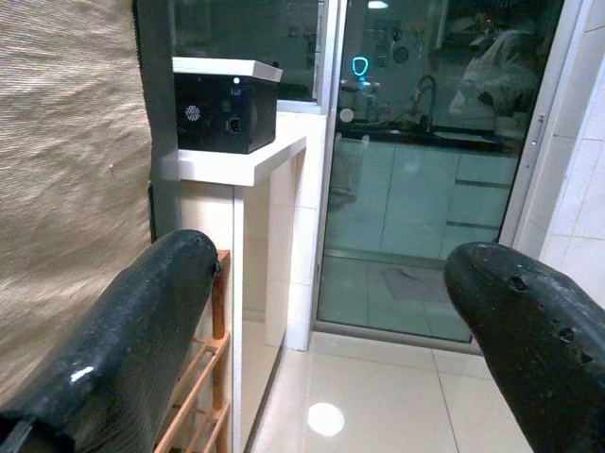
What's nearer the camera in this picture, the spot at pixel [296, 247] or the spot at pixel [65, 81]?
The spot at pixel [65, 81]
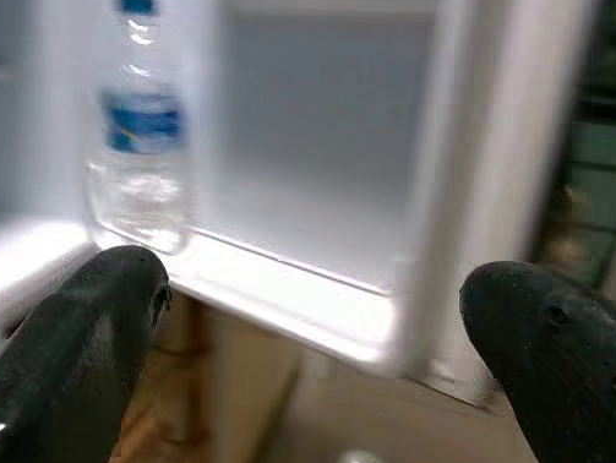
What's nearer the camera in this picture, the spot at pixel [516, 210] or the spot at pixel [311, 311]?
The spot at pixel [516, 210]
